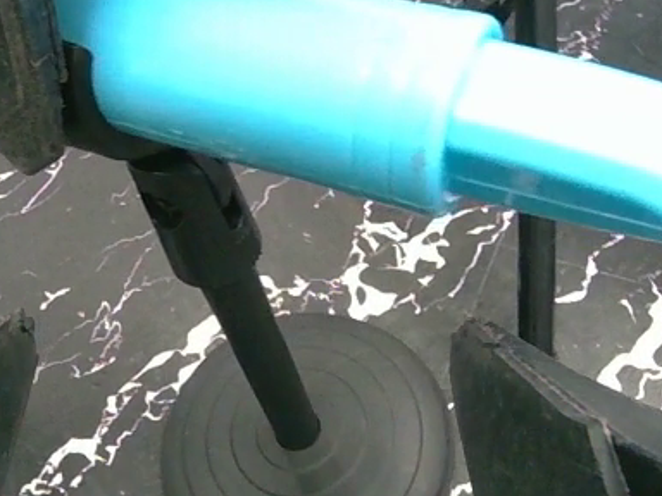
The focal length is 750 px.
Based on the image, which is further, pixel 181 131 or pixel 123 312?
pixel 123 312

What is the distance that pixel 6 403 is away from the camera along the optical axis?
0.430 feet

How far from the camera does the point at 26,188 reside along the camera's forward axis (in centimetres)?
39.6

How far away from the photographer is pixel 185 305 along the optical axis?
1.116 ft

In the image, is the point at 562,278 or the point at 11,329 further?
the point at 562,278

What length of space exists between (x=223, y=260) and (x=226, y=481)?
12.7 cm

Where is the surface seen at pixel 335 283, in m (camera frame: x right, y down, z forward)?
(0.001, 0.016, 0.337)

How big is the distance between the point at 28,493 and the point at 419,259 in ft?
0.634

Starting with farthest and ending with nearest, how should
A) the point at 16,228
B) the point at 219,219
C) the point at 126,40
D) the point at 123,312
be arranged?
the point at 16,228, the point at 123,312, the point at 219,219, the point at 126,40

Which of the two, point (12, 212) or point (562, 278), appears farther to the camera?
point (12, 212)

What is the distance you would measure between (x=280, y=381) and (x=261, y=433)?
5.7 cm

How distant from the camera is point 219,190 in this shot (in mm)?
162

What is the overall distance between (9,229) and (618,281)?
295 mm

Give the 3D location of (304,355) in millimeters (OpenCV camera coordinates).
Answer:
(-11, 43, 302)

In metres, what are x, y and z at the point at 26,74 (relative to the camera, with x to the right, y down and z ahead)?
(-0.048, -0.027, 0.115)

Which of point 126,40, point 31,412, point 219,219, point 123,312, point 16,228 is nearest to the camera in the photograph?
point 126,40

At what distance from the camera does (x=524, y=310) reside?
0.898ft

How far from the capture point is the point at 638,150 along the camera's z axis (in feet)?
0.323

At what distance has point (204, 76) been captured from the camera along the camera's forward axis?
0.117 metres

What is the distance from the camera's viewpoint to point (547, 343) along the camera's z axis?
27.5 centimetres

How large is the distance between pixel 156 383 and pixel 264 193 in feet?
0.361

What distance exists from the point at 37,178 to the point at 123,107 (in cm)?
30.3

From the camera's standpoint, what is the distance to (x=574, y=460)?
0.305ft
